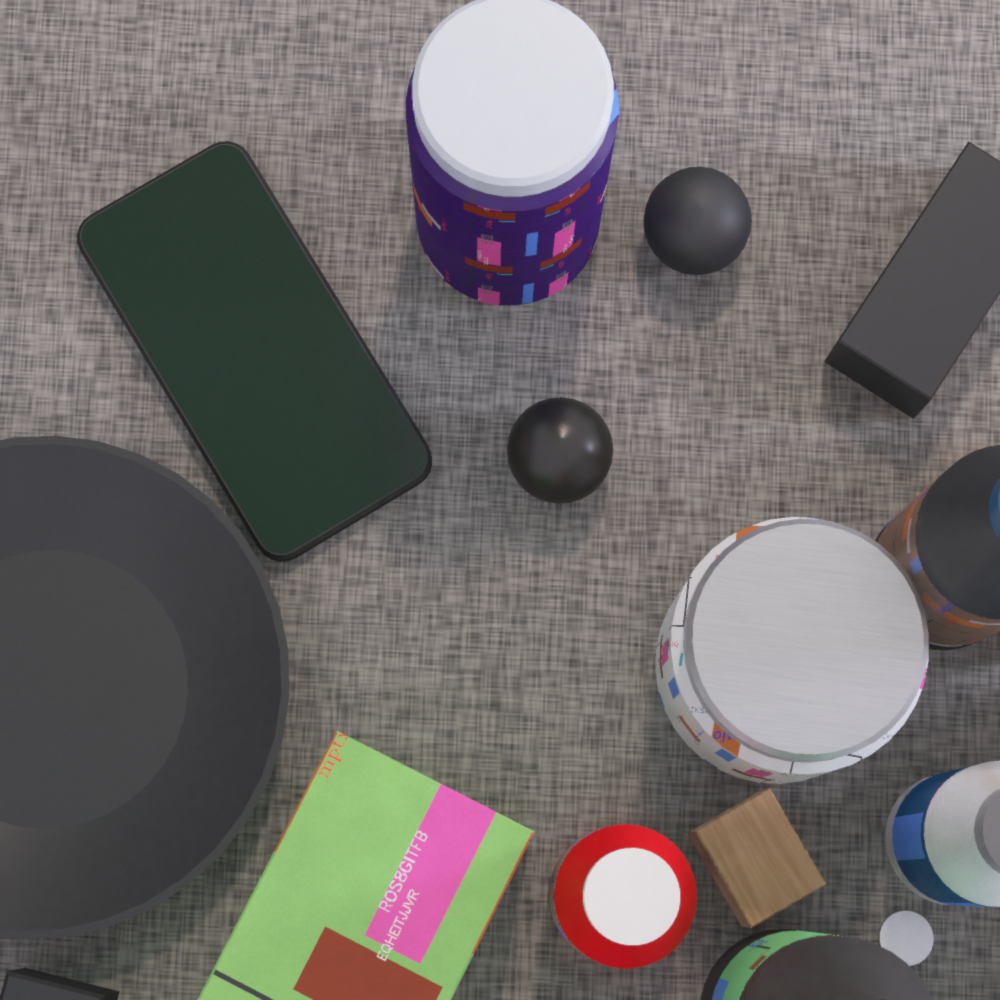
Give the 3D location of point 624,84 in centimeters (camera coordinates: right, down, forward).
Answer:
(4.7, -15.9, 89.0)

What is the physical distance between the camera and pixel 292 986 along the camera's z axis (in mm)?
768

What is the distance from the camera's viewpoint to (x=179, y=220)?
87.2cm

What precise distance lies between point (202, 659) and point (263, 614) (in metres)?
0.03

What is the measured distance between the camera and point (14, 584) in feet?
2.80

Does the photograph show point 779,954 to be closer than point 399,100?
Yes

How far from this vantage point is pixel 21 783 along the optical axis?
0.84 meters

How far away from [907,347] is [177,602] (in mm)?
280

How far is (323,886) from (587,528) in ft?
0.57

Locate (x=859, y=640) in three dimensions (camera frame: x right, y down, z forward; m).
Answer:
(0.117, 0.046, 0.758)

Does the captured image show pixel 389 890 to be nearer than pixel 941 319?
Yes

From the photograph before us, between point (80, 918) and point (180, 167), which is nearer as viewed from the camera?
point (80, 918)

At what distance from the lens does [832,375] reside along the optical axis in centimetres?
87.2

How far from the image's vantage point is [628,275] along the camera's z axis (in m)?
0.88

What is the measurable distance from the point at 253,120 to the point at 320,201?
0.135 ft

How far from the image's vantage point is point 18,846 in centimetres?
83.5

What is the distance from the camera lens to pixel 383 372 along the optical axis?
0.86 metres
